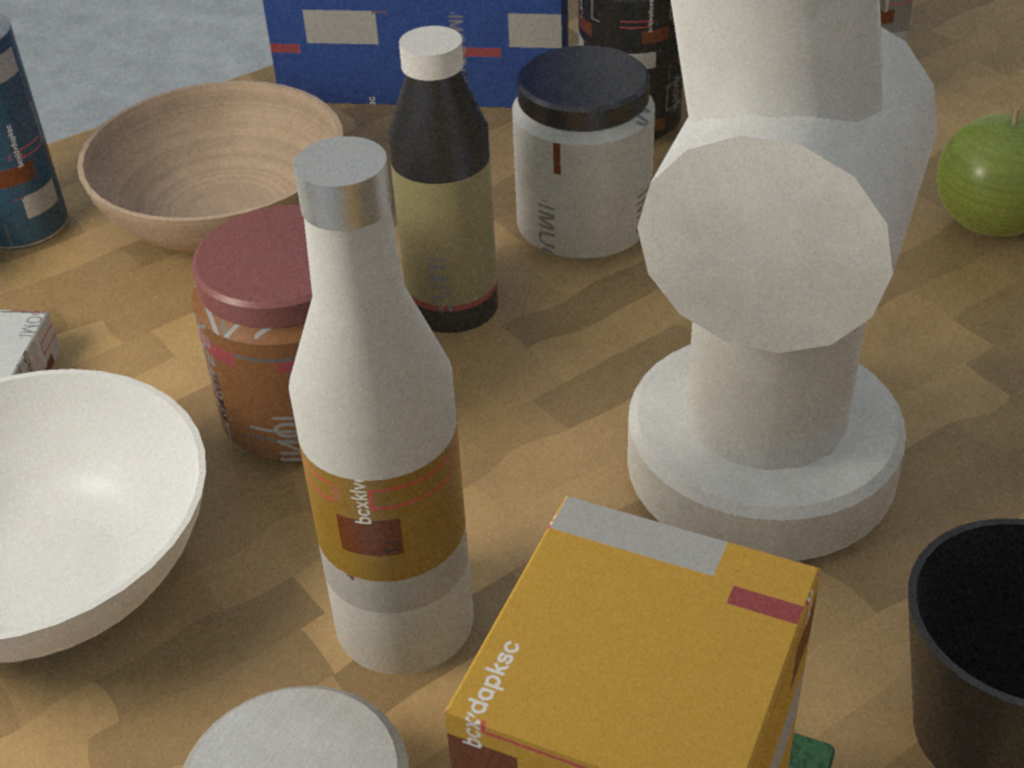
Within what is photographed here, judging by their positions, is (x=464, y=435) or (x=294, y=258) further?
(x=464, y=435)

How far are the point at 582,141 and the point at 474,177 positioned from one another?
0.251ft

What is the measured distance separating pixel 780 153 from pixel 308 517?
28.6 cm

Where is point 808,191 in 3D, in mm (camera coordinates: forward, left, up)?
(486, -106, 69)

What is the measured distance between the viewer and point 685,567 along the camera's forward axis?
1.095 ft

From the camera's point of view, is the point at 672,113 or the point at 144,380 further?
the point at 672,113

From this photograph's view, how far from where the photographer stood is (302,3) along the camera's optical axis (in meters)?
0.88

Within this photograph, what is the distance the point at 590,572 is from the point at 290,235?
0.35 meters

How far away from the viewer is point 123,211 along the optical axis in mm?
751

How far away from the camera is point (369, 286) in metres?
0.46

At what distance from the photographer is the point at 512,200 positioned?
2.732 ft

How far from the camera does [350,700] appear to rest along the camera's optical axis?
1.703 feet

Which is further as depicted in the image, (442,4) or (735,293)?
(442,4)

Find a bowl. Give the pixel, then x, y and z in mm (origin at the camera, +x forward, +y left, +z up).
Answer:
(201, 157), at (860, 196, 143)

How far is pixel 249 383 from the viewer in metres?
0.63

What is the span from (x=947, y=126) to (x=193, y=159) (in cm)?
48.1

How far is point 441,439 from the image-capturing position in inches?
19.68

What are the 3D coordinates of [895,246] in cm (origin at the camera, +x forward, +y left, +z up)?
(49.7, -14.0, 5.0)
